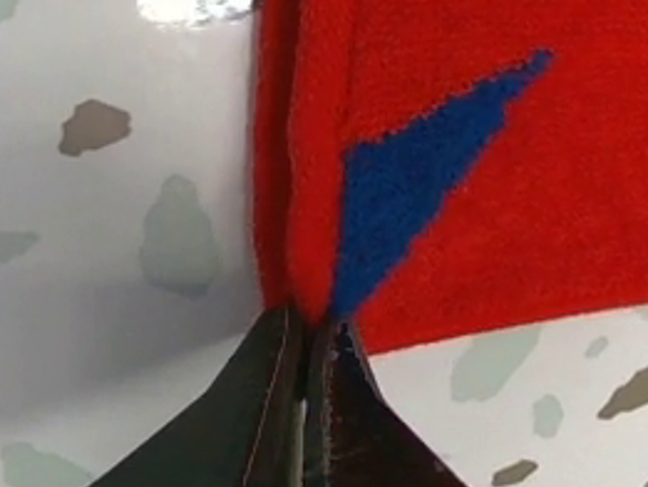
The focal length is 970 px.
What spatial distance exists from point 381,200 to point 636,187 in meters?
0.048

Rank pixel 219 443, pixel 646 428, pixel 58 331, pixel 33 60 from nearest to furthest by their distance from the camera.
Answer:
pixel 219 443 < pixel 33 60 < pixel 58 331 < pixel 646 428

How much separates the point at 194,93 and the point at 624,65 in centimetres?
6.9

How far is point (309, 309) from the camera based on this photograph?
0.151 meters

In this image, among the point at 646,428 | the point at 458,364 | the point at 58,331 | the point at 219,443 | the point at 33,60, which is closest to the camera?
the point at 219,443

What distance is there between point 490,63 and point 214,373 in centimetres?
6.7

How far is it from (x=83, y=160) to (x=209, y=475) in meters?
0.063

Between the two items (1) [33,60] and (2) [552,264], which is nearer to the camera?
(1) [33,60]

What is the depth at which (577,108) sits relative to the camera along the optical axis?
0.154m

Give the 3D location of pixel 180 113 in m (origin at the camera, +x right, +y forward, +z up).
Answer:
(-0.020, 0.138, 0.019)

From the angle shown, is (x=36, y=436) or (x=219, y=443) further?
(x=36, y=436)

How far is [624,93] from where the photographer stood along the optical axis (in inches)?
6.12

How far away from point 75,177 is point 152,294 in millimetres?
23

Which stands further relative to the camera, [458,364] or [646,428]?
[646,428]

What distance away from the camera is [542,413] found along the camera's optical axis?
196 millimetres

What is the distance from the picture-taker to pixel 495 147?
5.97 inches

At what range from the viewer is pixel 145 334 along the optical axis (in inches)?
6.07

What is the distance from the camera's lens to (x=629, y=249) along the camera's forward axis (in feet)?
0.565

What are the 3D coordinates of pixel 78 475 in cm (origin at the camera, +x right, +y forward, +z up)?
(-4.0, 16.3, -3.8)

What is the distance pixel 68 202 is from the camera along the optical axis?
0.139 meters

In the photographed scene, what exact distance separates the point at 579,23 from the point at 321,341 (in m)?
0.064

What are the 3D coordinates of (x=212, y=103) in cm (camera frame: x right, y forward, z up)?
(-1.6, 13.9, 2.0)

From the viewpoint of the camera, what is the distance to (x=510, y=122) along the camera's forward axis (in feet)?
0.494
